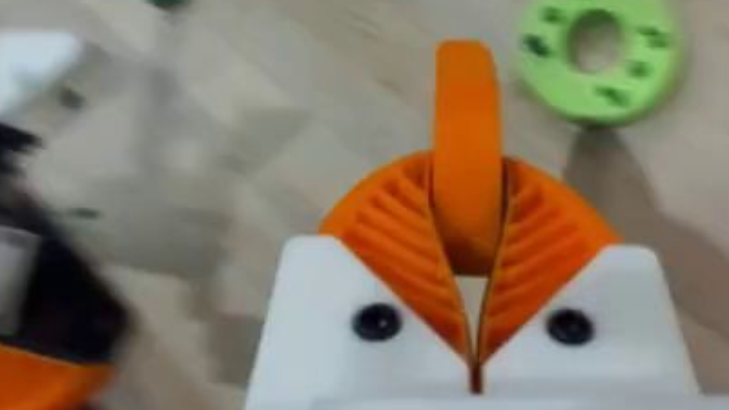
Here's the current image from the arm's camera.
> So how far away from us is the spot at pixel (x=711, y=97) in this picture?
about 33.9 centimeters
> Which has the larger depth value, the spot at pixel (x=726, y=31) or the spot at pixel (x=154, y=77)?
the spot at pixel (x=154, y=77)
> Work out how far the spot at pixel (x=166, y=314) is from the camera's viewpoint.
about 49.8 centimeters
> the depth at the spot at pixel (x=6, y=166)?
about 34.9 centimeters
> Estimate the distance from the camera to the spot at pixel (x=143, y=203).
about 51.7 centimeters
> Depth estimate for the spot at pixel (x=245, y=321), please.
about 46.6 centimeters
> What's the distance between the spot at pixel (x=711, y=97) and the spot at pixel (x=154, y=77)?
about 39.3 centimeters
